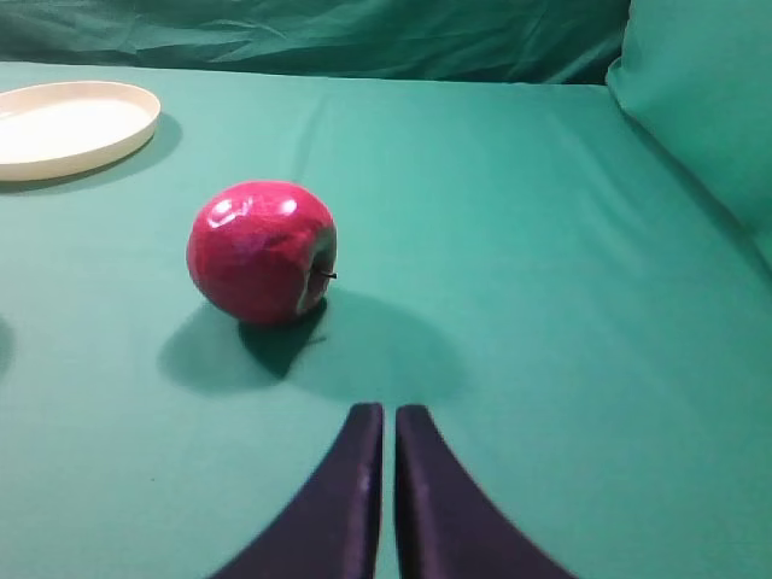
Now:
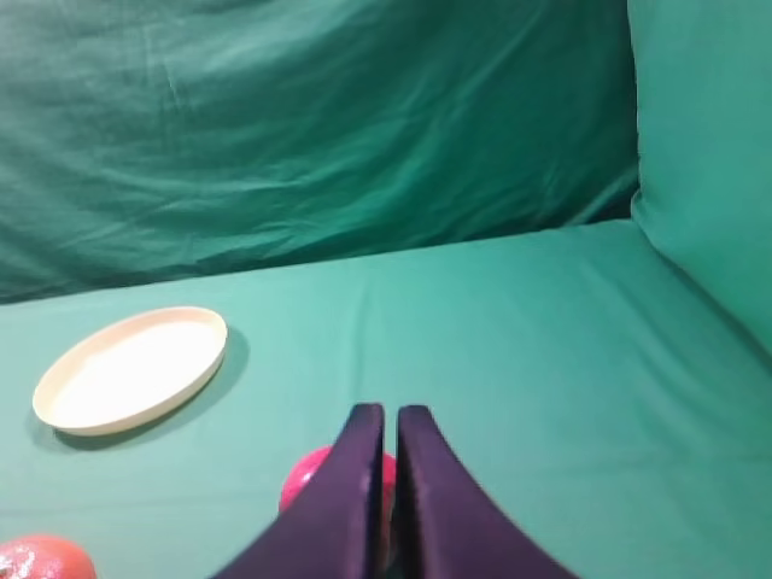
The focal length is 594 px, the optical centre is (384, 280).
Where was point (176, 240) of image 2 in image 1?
[117, 21]
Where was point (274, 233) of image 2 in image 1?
[229, 33]
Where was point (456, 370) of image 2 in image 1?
[401, 181]
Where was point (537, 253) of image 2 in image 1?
[505, 100]
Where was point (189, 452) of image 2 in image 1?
[100, 209]
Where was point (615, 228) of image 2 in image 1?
[588, 91]
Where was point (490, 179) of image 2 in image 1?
[472, 15]
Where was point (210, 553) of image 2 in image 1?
[108, 292]
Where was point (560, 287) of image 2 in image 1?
[522, 130]
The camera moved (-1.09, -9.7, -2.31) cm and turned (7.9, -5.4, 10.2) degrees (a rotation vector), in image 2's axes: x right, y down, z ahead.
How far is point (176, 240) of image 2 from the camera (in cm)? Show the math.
Match in image 1: (117, 21)
Lens distortion: small
With the camera's turn undone = (117, 21) rotated by (-7.9, 5.4, -10.2) degrees = (160, 163)
Disparity in y = 163 − 240 = -77 px
Pixels from centre = 163 − 280 = -117 px
Depth = (focal length × move down − pixels from centre × move ahead) / disparity = (594 × (-9.7) − (-117) × (-2.31)) / (-77) = (-5761.8 − 270.27) / (-77) = -6032.07 / (-77) = 78.3 cm
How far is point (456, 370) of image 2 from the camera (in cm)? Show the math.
Match in image 1: (401, 181)
Lens distortion: small
With the camera's turn undone = (401, 181) rotated by (-7.9, 5.4, -10.2) degrees = (446, 257)
Disparity in y = 257 − 370 = -113 px
Pixels from centre = 257 − 280 = -23 px
Depth = (focal length × move down − pixels from centre × move ahead) / disparity = (594 × (-9.7) − (-23) × (-2.31)) / (-113) = (-5761.8 − 53.13) / (-113) = -5814.93 / (-113) = 51.5 cm
